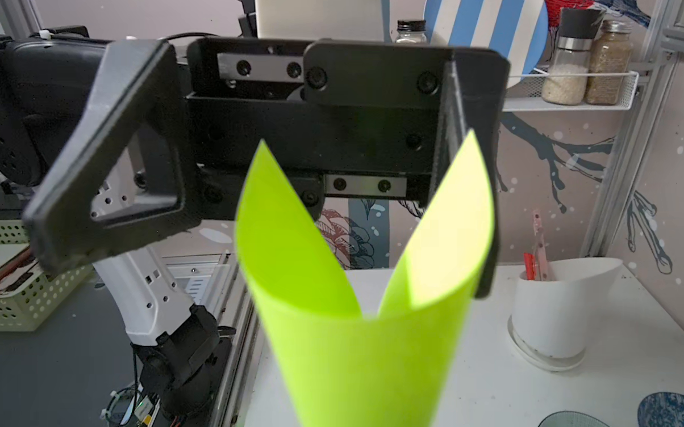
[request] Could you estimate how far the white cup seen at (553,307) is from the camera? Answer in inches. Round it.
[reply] About 20 in.
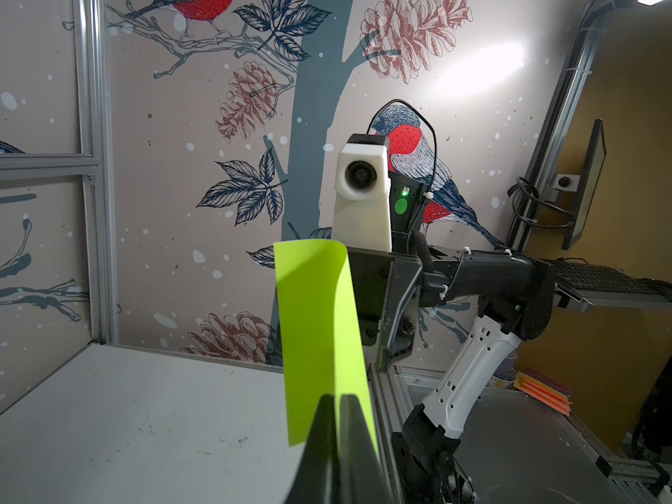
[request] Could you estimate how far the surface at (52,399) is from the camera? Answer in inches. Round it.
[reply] About 22 in.
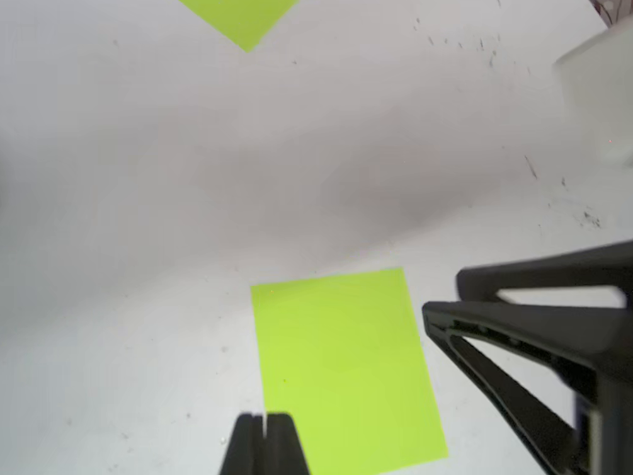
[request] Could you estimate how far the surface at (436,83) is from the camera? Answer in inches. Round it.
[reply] About 16 in.
